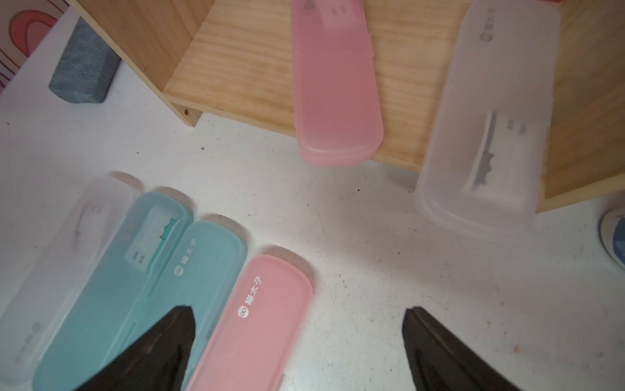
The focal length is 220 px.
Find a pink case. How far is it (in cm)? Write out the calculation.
Location: (339, 128)
Edge pixels: (293, 84), (375, 80)
Size in the image = √((375 - 293)² + (84 - 80)²) = 82 px
True size ≈ 7.7 cm
Depth = focal length · true size / size in the image = 220 · 7.7 / 82 = 20.7 cm
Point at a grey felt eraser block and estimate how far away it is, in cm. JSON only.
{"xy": [83, 75], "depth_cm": 33.2}
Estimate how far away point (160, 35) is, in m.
0.227
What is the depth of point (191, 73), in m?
0.246
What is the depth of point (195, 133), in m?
0.307
